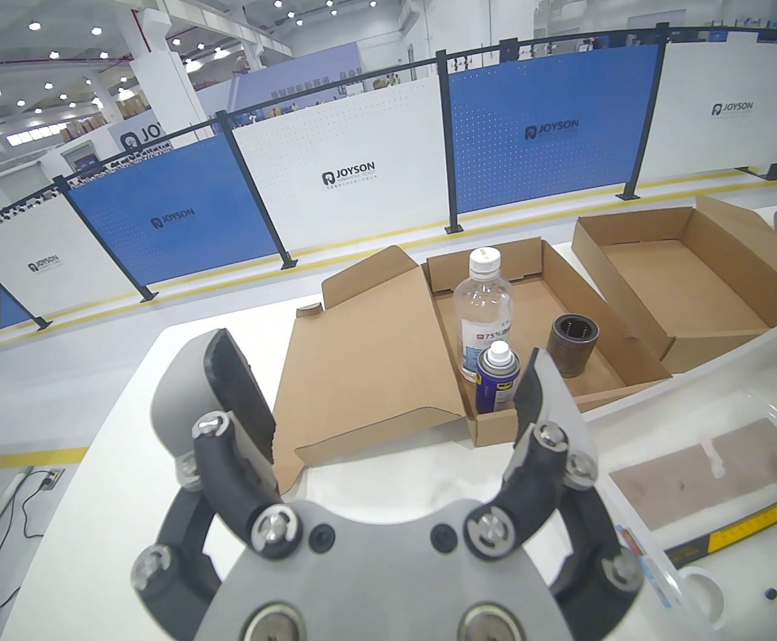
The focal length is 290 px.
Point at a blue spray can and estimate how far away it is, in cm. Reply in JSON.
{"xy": [496, 379], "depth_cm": 29.8}
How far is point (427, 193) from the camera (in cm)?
226.8
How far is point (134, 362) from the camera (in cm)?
188.6
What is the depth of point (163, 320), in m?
2.23
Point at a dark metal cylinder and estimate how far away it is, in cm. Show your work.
Location: (573, 344)
Edge pixels: (549, 336), (590, 353)
Apparent size = sqrt((590 - 549)^2 + (353 - 336)^2) = 44 px
Physical size ≈ 5.0 cm
Distance from the camera = focal length * physical size / apparent size = 290 * 5.0 / 44 = 33.0 cm
